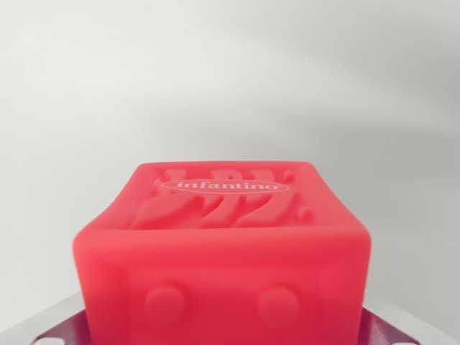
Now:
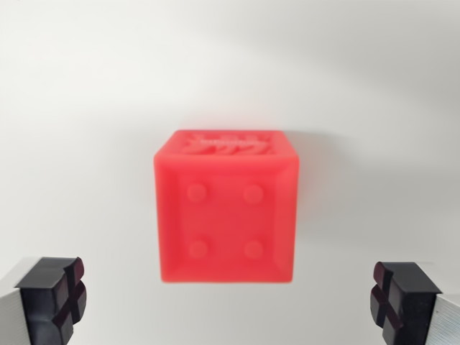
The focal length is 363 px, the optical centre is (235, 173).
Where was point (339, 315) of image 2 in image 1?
hidden
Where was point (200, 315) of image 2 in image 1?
hidden
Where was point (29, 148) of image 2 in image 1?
[86, 107]
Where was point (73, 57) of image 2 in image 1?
[125, 34]
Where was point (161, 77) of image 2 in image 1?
[194, 51]
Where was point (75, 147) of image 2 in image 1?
[123, 107]
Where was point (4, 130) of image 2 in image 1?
[67, 92]
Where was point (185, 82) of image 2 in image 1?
[213, 55]
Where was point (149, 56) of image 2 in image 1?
[186, 34]
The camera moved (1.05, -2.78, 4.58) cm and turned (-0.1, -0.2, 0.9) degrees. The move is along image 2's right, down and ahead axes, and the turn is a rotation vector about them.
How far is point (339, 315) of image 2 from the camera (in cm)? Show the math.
In image 1: hidden, so can't triangulate
Depth ≈ 21.3 cm
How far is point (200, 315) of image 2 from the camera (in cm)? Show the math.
In image 1: hidden, so can't triangulate
Depth ≈ 21.3 cm
